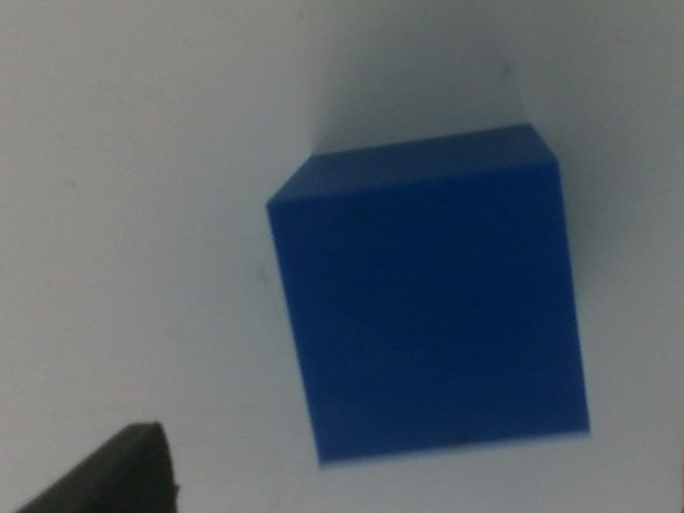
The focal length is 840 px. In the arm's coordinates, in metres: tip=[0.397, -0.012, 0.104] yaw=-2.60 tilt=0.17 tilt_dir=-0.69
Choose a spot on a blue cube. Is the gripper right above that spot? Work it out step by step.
Blue cube: pixel (429, 295)
Going straight down, the gripper lands at: (448, 392)
Gap right in the image ~ -0.002 m
Gap up in the image ~ 0.018 m
Image right, in the arm's axes = (cos(yaw), sin(yaw)) = (cos(-2.60), sin(-2.60)) = (-0.857, -0.516)
Image up, in the arm's axes = (-sin(yaw), cos(yaw)) = (0.516, -0.857)
Move = gap right * image right + gap up * image up = -0.002 * (-0.857, -0.516) + 0.018 * (0.516, -0.857) = (0.011, -0.014) m
Goal = tip + move = (0.397, -0.012) + (0.011, -0.014) = (0.408, -0.026) m
Distance to move = sqrt(0.011**2 + (-0.014)**2) = 0.018 m
Lined up (within 0.02 m)? 0.018 < 0.02, so yes
